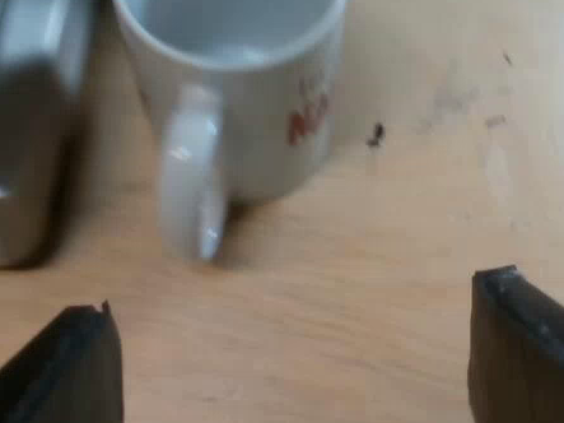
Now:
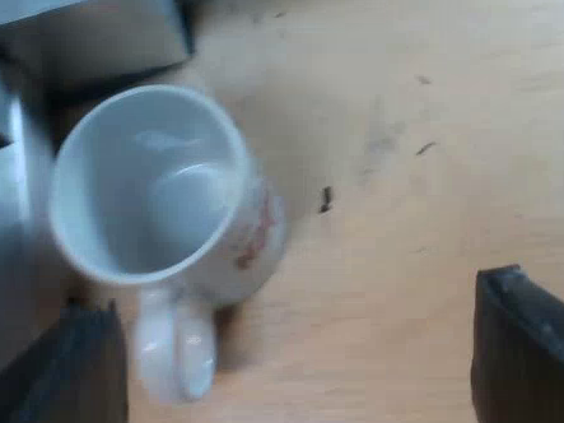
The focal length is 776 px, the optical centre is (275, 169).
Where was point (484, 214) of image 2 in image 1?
[543, 200]
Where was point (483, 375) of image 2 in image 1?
on the gripper
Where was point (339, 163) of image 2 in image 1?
[399, 105]
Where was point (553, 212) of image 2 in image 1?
out of view
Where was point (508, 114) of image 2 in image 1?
out of view
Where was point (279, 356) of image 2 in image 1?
[279, 270]
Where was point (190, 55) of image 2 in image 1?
out of view
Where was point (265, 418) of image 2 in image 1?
[243, 331]
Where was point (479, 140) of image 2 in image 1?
[552, 130]
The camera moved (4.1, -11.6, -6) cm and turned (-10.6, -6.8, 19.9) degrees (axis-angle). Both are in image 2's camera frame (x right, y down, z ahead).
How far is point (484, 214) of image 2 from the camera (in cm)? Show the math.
Same point in image 1: (543, 200)
Lens distortion: small
With the camera's turn undone = (543, 200) rotated by (10.6, 6.8, -19.9) degrees = (625, -61)
Shift in y = -61 - 214 = -275 px
Pixels from centre = -61 - 169 = -230 px
Depth = (focal length * move down - pixels from centre * move ahead) / shift = (776 * (-11.6) - (-230) * (-6)) / (-275) = (-9001.6 - 1380) / (-275) = -10381.6 / (-275) = 37.8 cm
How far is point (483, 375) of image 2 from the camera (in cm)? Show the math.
Same point in image 1: it moves with the camera, so can't triangulate
Estimated depth ~ 11.2 cm
